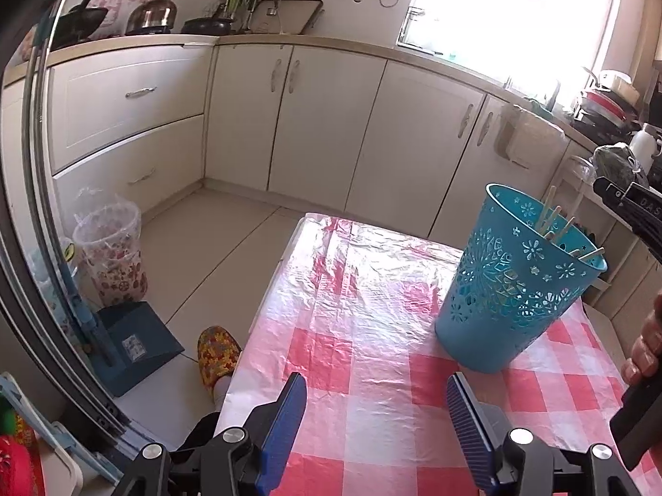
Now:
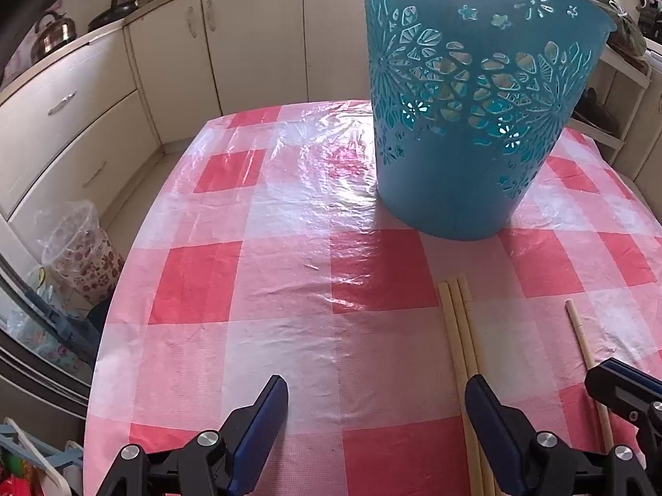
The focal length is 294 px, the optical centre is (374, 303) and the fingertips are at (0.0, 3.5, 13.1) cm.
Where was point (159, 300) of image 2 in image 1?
[291, 365]
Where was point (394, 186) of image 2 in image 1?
[451, 334]
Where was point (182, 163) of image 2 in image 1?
[292, 251]
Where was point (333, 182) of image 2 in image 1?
[408, 314]
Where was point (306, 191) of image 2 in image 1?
[391, 316]
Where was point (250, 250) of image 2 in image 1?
[359, 350]
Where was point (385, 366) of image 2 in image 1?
[438, 437]
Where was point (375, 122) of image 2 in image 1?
[455, 293]
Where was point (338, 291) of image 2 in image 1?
[414, 391]
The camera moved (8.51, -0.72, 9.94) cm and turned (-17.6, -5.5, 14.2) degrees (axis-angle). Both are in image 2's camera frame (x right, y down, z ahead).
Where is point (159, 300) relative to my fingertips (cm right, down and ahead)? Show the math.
In image 1: (291, 365)
Lens distortion: too large to triangulate
Estimated depth ≈ 13.7 cm
Right of the camera ≈ -12.4 cm
Down from the camera ≈ -0.1 cm
From the fingertips = (right, down, depth) - fingertips = (-12.4, -0.1, 13.7) - (0.0, 3.5, 13.1) = (-12.4, -3.6, 0.6) cm
Between the fingers? no
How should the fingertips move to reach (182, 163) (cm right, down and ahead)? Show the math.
In image 1: (292, 251)
Lens distortion: too large to triangulate
Estimated depth ≈ 20.2 cm
Right of the camera ≈ -17.4 cm
Down from the camera ≈ -12.7 cm
From the fingertips = (right, down, depth) - fingertips = (-17.4, -12.7, 20.2) - (0.0, 3.5, 13.1) = (-17.4, -16.2, 7.1) cm
Between the fingers? no
